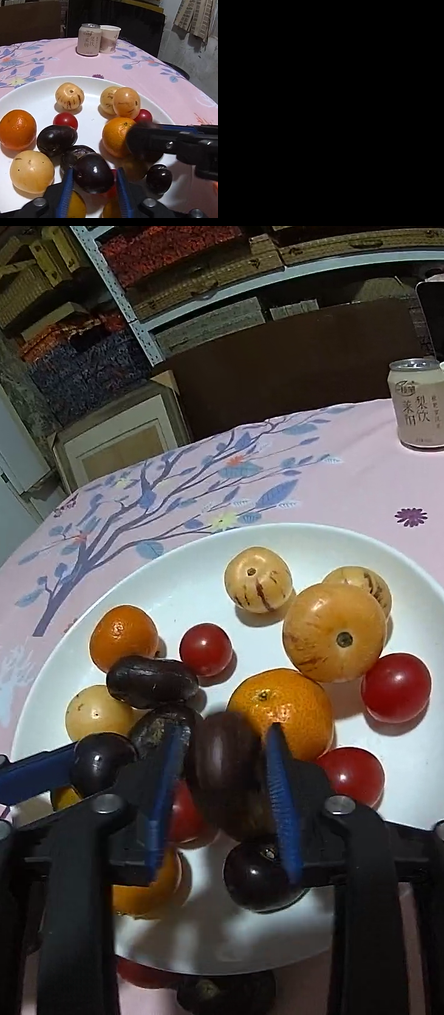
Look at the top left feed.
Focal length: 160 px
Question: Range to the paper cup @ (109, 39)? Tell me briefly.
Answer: Estimated at 41.8 cm.

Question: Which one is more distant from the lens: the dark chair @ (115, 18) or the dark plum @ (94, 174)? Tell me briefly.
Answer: The dark chair.

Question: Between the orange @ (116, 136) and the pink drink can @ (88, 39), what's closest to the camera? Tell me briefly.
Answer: The orange, I think.

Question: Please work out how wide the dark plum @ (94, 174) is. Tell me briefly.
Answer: It measures about 2.6 cm.

